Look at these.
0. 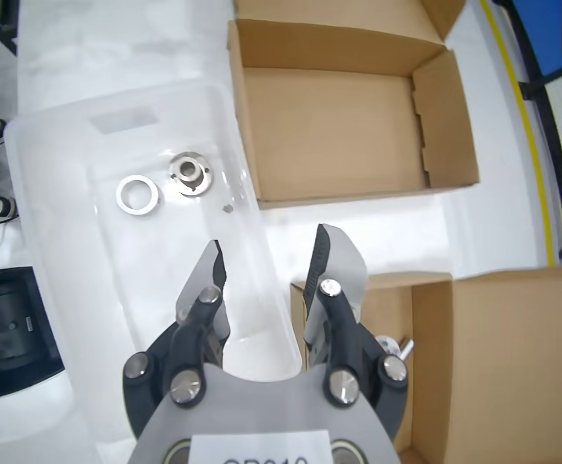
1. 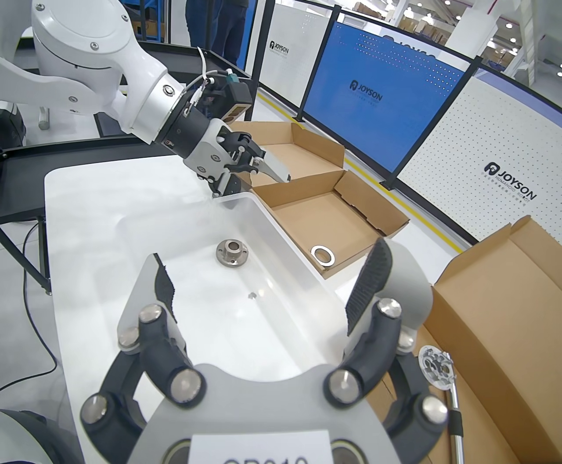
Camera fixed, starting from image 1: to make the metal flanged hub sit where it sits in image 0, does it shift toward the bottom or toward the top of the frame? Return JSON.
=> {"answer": "toward the top"}
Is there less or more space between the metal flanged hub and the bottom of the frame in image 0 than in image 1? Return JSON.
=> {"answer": "more"}
